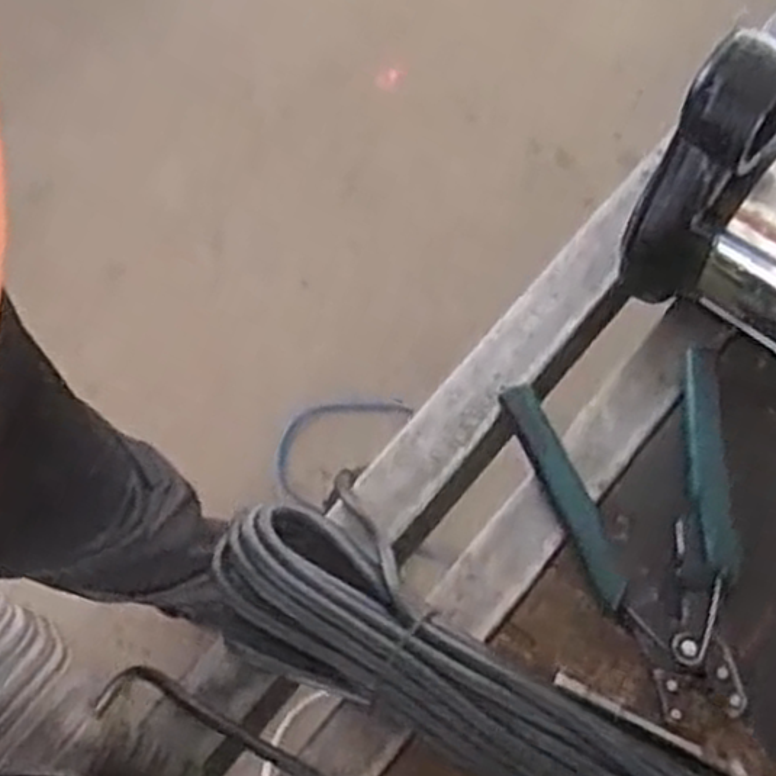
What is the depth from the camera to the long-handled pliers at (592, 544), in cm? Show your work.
Edge pixels: (688, 348), (734, 718)
Physical size parallel to the image plane ≈ 18.4 cm
Size in pixels = √((734 - 688)² + (718 - 348)²) = 373 px
Focal length ≈ 1060 px
Distance from the camera = focal length · physical size / size in pixels = 1060 · 18.4 / 373 = 52.3 cm
